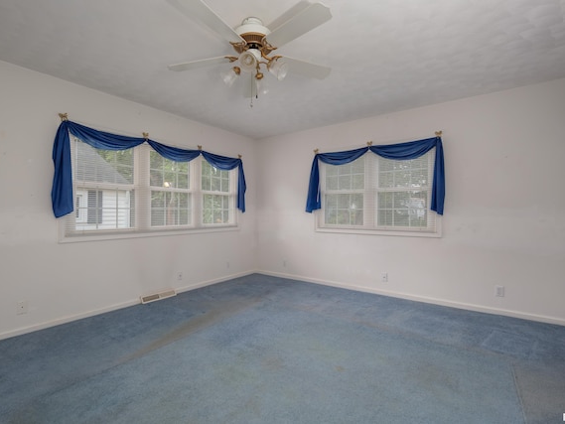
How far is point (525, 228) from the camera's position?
351 centimetres

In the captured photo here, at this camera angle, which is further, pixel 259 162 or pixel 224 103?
pixel 259 162

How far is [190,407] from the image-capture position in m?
1.89

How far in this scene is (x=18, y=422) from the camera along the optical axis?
1.73 m

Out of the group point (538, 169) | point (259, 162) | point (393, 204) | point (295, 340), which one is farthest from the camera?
point (259, 162)

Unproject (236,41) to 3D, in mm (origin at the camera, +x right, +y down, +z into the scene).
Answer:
(-338, -1257, 2151)

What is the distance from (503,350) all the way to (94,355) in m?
3.67

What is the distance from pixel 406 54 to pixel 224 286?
403 centimetres

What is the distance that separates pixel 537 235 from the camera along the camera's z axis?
345 cm

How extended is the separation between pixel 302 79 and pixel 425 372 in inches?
120

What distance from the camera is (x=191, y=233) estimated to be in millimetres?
4726

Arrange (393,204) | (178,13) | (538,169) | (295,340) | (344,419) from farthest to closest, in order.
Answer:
1. (393,204)
2. (538,169)
3. (295,340)
4. (178,13)
5. (344,419)

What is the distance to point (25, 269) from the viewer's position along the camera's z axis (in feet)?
9.87

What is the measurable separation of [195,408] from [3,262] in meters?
2.56

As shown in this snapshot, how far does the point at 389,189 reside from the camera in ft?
14.7

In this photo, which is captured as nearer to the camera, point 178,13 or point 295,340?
point 178,13

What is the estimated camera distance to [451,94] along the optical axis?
3.75 m

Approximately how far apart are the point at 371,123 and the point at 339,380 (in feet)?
12.1

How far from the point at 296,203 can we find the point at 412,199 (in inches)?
78.3

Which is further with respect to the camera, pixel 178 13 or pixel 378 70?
pixel 378 70

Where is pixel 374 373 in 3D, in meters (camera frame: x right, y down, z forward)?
(0.72, 1.26, 2.31)

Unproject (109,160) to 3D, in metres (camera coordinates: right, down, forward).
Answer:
(-2.24, -0.67, 3.75)

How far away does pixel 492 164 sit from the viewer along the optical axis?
12.2 ft
